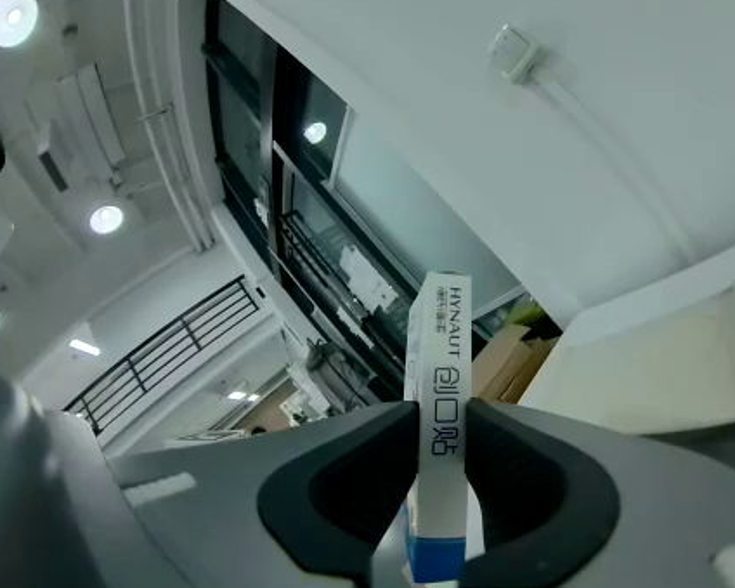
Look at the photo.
Do you think the small package at (444, 347) or the cream container at (666, 366) is closer to the camera?
The small package.
Need depth of the point at (233, 406) from the camera. Use centimetres.
503.4cm.
From this vantage point, how far off is the point at (260, 283) (centimetres)?
396.4cm.
Estimate depth: the point at (657, 221). Use centimetres.
25.7cm.
which is nearer, the point at (559, 188) or the point at (222, 424)
The point at (559, 188).
